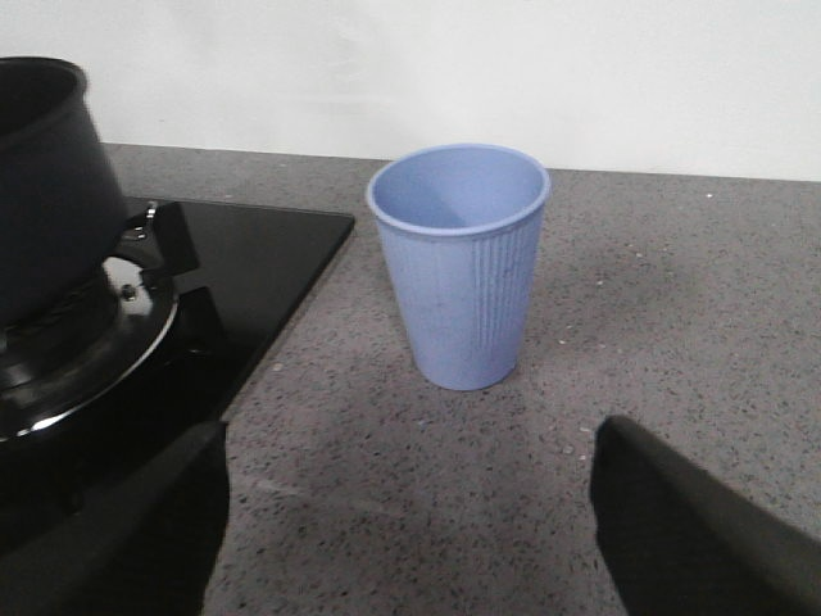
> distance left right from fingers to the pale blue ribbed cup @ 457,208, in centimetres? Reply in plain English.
For the fingers to line up with the pale blue ribbed cup @ 457,208, the hand should shift 2.4 cm to the right.
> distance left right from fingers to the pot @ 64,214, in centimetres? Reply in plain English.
For the fingers to line up with the pot @ 64,214, the hand should shift 16.7 cm to the left.
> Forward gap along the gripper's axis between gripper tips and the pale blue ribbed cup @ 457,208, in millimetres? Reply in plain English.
Counting only the direction the gripper points, the pale blue ribbed cup @ 457,208 is ahead of the jaw tips by 221 mm.
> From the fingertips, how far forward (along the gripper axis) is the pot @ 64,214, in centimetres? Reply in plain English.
To be level with the pot @ 64,214, the gripper must still advance 20.4 cm.
